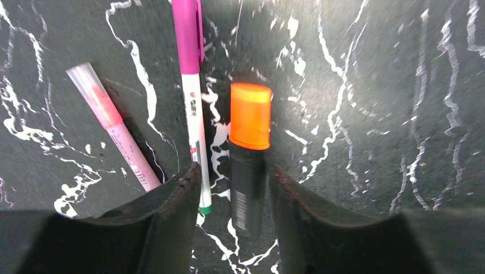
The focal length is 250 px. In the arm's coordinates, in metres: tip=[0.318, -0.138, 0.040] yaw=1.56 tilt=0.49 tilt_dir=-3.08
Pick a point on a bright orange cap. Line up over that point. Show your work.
Bright orange cap: pixel (250, 95)
Going straight down, the gripper lands at: (234, 166)
Offset right in the image ≈ 0.009 m
Offset up in the image ≈ 0.045 m
Image right, in the arm's axes = (cos(yaw), sin(yaw)) = (cos(1.56), sin(1.56)) = (0.011, 1.000)
Image up, in the arm's axes = (-sin(yaw), cos(yaw)) = (-1.000, 0.011)
Move = offset right × image right + offset up × image up = 0.009 × (0.011, 1.000) + 0.045 × (-1.000, 0.011) = (-0.045, 0.009) m
Target = tip + move = (0.318, -0.138) + (-0.045, 0.009) = (0.273, -0.129) m
Distance to move = √((-0.045)² + 0.009²) = 0.046 m
Lined up to begin with (within 0.02 m)? 0.046 ≥ 0.02, so no
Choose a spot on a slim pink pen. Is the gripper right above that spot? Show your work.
Slim pink pen: pixel (81, 73)
Going straight down, the gripper lands at: (234, 166)
Offset right in the image ≈ -0.090 m
Offset up in the image ≈ 0.053 m
Image right, in the arm's axes = (cos(yaw), sin(yaw)) = (cos(1.56), sin(1.56)) = (0.011, 1.000)
Image up, in the arm's axes = (-sin(yaw), cos(yaw)) = (-1.000, 0.011)
Move = offset right × image right + offset up × image up = -0.090 × (0.011, 1.000) + 0.053 × (-1.000, 0.011) = (-0.054, -0.089) m
Target = tip + move = (0.318, -0.138) + (-0.054, -0.089) = (0.264, -0.227) m
Distance to move = √((-0.054)² + (-0.089)²) = 0.104 m
Lined up (within 0.02 m)? 0.104 ≥ 0.02, so no
